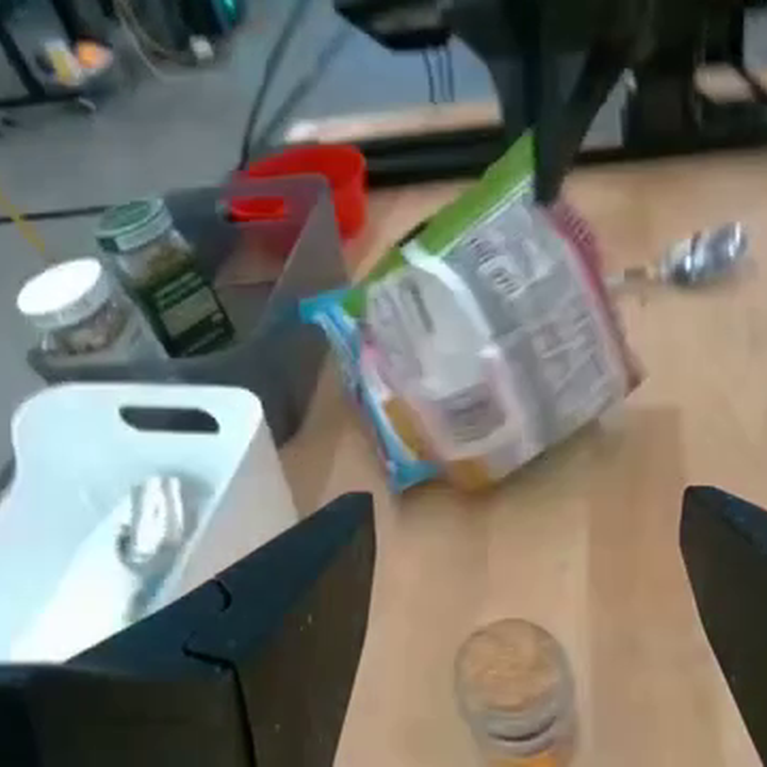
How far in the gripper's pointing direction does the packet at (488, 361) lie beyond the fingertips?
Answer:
17.7 cm.
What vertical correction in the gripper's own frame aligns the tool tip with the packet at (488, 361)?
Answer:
3.1 cm down.
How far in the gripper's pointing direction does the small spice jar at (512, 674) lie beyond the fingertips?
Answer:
8.2 cm.
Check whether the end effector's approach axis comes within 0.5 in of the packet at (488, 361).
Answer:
No.
